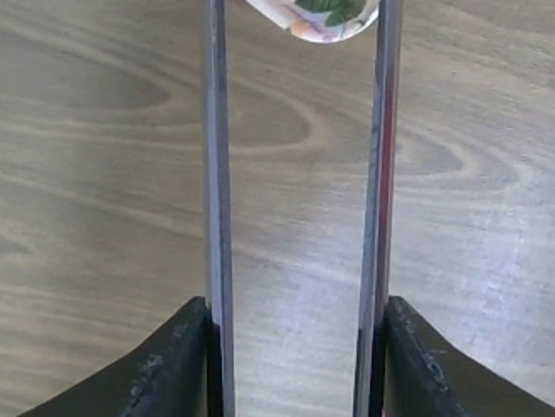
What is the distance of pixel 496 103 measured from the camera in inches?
10.12

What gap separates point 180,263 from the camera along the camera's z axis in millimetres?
276

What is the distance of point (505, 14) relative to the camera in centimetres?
24.9

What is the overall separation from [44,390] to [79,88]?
135 mm

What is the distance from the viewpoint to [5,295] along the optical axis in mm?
282

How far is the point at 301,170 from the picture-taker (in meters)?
0.27

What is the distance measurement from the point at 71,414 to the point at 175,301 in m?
0.20

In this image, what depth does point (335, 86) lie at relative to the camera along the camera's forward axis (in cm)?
25.7

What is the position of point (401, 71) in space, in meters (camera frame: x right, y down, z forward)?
(0.048, -0.053, 0.255)

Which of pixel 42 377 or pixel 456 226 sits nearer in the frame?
pixel 456 226

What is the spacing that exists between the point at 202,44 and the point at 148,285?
0.332 ft

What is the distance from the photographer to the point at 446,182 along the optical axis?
10.43 inches

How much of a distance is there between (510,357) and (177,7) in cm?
20.1

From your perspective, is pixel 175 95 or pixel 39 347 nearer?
pixel 175 95

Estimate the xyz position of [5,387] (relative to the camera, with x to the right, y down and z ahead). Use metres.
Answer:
(-0.121, 0.080, 0.293)

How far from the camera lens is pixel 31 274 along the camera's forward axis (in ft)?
0.92

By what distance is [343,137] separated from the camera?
0.26 metres

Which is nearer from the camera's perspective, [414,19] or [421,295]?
[414,19]

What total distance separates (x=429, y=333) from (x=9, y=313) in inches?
8.64

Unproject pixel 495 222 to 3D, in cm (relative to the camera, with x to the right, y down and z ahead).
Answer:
(9.0, 0.6, 26.9)

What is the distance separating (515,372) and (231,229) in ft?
0.46
